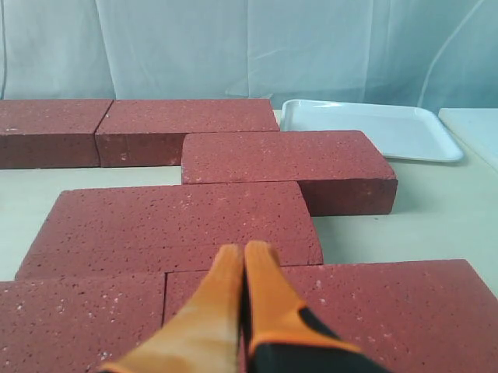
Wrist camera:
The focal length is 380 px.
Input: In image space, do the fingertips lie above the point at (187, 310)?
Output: Yes
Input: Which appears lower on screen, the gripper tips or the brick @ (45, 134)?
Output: The gripper tips
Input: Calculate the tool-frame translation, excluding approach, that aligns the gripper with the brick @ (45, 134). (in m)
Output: Left by 0.248 metres, then down by 0.055 metres
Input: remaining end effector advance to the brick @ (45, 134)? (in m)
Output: Around 0.371 metres
